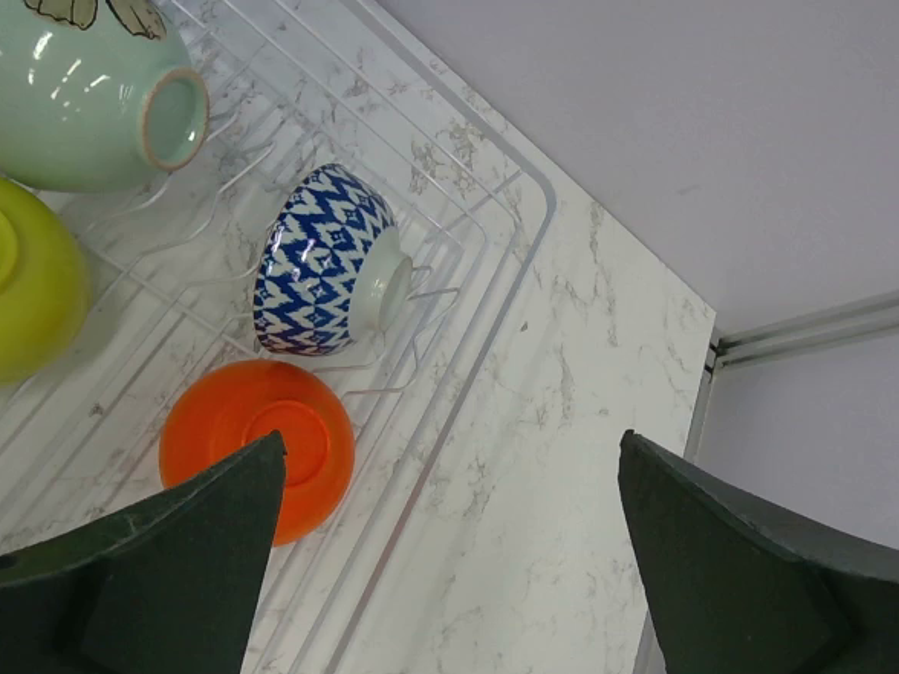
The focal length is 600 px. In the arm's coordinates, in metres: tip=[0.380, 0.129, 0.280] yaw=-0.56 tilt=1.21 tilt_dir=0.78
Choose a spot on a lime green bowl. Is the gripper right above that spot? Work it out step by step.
Lime green bowl: pixel (17, 298)
Where the gripper would land: (229, 504)
Error right in the picture ≈ -0.116 m
Error up in the picture ≈ 0.084 m
Picture right, in the arm's axes = (cos(yaw), sin(yaw)) = (cos(-0.56), sin(-0.56)) = (0.847, -0.531)
Picture up, in the arm's axes = (-sin(yaw), cos(yaw)) = (0.531, 0.847)
Move = error right × picture right + error up × picture up = -0.116 × (0.847, -0.531) + 0.084 × (0.531, 0.847) = (-0.054, 0.133) m
Goal = tip + move = (0.380, 0.129) + (-0.054, 0.133) = (0.326, 0.262) m
Length of the move = √((-0.054)² + 0.133²) = 0.144 m
Lined up (within 0.02 m)? 0.144 ≥ 0.02, so no
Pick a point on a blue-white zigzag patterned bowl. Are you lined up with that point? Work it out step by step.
Blue-white zigzag patterned bowl: pixel (323, 260)
Where the gripper would land: (229, 504)
Error right in the picture ≈ 0.010 m
Error up in the picture ≈ 0.115 m
Picture right, in the arm's axes = (cos(yaw), sin(yaw)) = (cos(-0.56), sin(-0.56)) = (0.847, -0.531)
Picture up, in the arm's axes = (-sin(yaw), cos(yaw)) = (0.531, 0.847)
Move = error right × picture right + error up × picture up = 0.010 × (0.847, -0.531) + 0.115 × (0.531, 0.847) = (0.070, 0.092) m
Goal = tip + move = (0.380, 0.129) + (0.070, 0.092) = (0.450, 0.221) m
Length of the move = √(0.070² + 0.092²) = 0.116 m
Lined up (within 0.02 m)? 0.116 ≥ 0.02, so no
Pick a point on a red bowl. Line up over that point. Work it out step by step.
Red bowl: pixel (311, 443)
Where the gripper would land: (229, 504)
Error right in the picture ≈ 0.025 m
Error up in the picture ≈ 0.028 m
Picture right, in the arm's axes = (cos(yaw), sin(yaw)) = (cos(-0.56), sin(-0.56)) = (0.847, -0.531)
Picture up, in the arm's axes = (-sin(yaw), cos(yaw)) = (0.531, 0.847)
Move = error right × picture right + error up × picture up = 0.025 × (0.847, -0.531) + 0.028 × (0.531, 0.847) = (0.036, 0.010) m
Goal = tip + move = (0.380, 0.129) + (0.036, 0.010) = (0.416, 0.139) m
Length of the move = √(0.036² + 0.010²) = 0.037 m
Lined up before the move (within 0.02 m)? 0.037 ≥ 0.02, so no
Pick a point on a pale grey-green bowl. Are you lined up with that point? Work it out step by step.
Pale grey-green bowl: pixel (71, 84)
Where the gripper would land: (229, 504)
Error right in the picture ≈ -0.107 m
Error up in the picture ≈ 0.167 m
Picture right, in the arm's axes = (cos(yaw), sin(yaw)) = (cos(-0.56), sin(-0.56)) = (0.847, -0.531)
Picture up, in the arm's axes = (-sin(yaw), cos(yaw)) = (0.531, 0.847)
Move = error right × picture right + error up × picture up = -0.107 × (0.847, -0.531) + 0.167 × (0.531, 0.847) = (-0.002, 0.198) m
Goal = tip + move = (0.380, 0.129) + (-0.002, 0.198) = (0.378, 0.327) m
Length of the move = √((-0.002)² + 0.198²) = 0.198 m
Lined up (within 0.02 m)? 0.198 ≥ 0.02, so no
